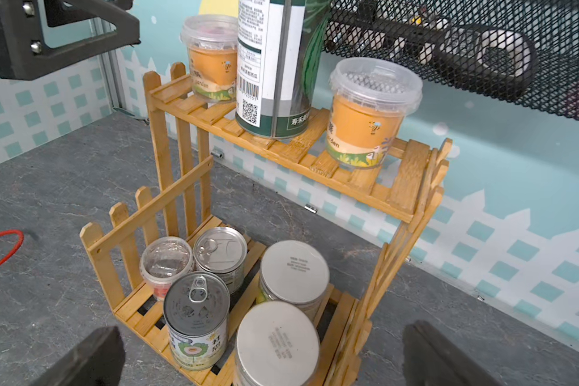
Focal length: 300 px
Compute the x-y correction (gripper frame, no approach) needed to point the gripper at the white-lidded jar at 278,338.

1.5 cm to the right, 18.7 cm down

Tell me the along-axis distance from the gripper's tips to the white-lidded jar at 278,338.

14.5 cm

